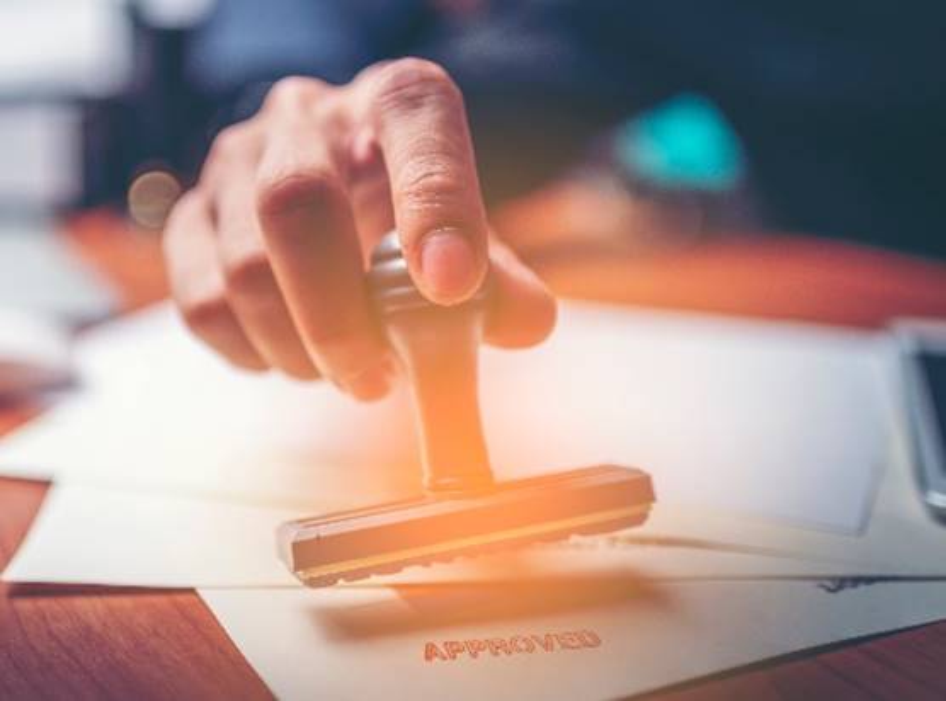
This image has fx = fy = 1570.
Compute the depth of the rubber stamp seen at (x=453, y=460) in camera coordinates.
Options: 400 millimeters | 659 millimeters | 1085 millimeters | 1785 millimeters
400 millimeters
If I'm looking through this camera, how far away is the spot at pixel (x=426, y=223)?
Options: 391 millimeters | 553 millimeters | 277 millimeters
391 millimeters
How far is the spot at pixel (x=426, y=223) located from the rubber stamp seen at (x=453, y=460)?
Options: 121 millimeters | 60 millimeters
60 millimeters
